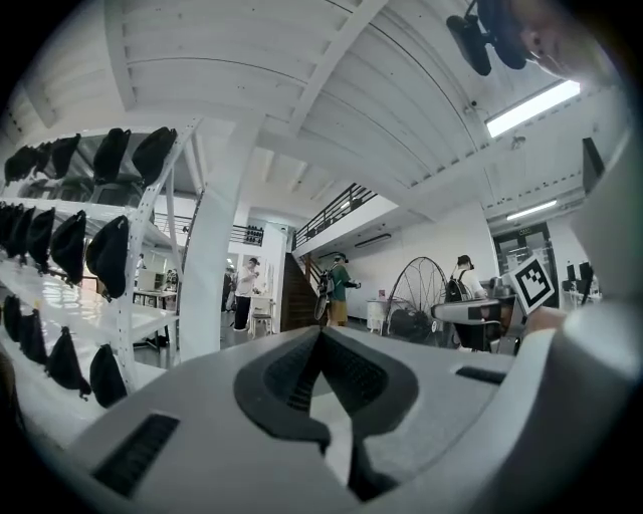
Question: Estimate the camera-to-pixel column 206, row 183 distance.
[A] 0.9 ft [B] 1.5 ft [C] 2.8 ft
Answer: C

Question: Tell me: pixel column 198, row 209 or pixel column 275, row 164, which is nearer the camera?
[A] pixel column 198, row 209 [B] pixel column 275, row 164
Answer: A

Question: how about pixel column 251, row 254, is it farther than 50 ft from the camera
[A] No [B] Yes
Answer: A

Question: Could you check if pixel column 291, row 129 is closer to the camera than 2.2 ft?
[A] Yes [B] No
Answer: B

